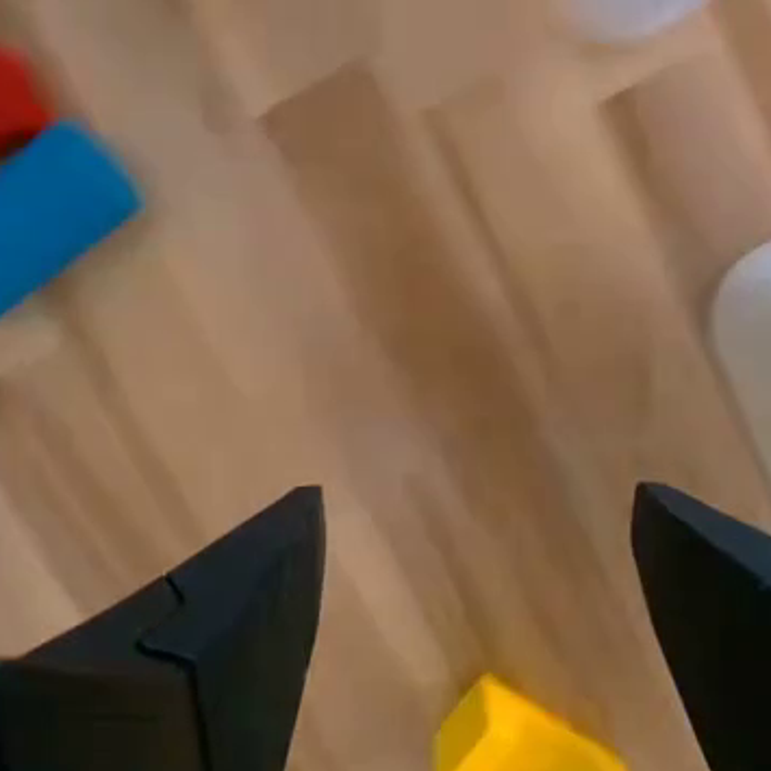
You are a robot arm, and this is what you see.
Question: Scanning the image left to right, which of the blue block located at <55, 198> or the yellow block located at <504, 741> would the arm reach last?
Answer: the yellow block

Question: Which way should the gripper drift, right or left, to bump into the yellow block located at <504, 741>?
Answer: right

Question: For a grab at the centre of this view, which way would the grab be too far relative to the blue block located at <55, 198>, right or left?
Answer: right

